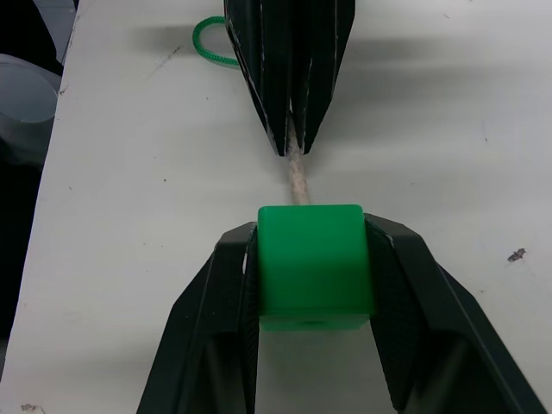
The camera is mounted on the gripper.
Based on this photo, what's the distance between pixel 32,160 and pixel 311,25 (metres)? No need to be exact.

roughly 0.29 m

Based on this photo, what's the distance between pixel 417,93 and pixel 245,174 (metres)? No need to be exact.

roughly 0.08 m

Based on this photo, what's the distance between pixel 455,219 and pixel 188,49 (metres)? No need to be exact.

roughly 0.13 m

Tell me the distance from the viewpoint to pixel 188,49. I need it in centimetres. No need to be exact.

It's roughly 15 cm from the lens.

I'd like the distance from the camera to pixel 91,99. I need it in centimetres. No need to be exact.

It's roughly 14 cm from the lens.

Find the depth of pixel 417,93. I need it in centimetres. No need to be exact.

The camera is 14 cm from pixel 417,93.

